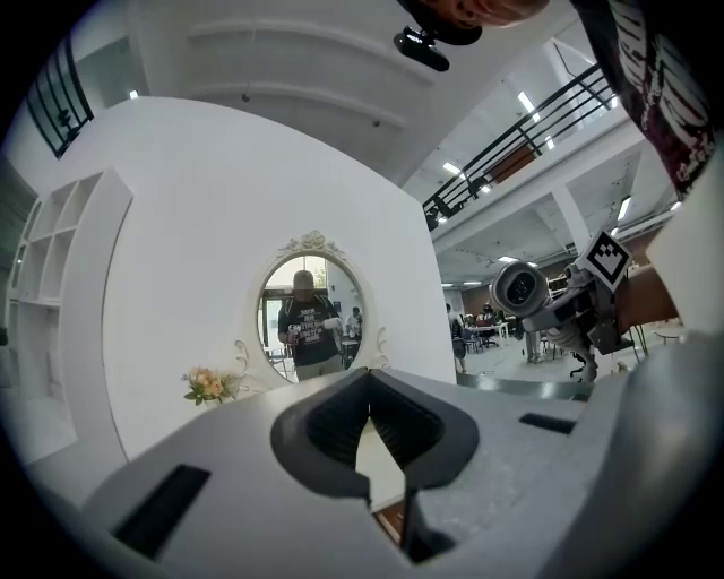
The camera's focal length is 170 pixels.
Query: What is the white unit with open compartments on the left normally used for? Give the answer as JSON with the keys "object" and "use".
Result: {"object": "white shelving unit", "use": "storing and displaying items"}
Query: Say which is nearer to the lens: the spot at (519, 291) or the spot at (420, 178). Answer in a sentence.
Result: It's the spot at (519, 291).
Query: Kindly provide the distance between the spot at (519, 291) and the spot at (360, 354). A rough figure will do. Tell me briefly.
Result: roughly 0.65 m
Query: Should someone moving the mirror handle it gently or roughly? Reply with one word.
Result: Gently
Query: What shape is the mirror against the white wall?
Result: An upright oval
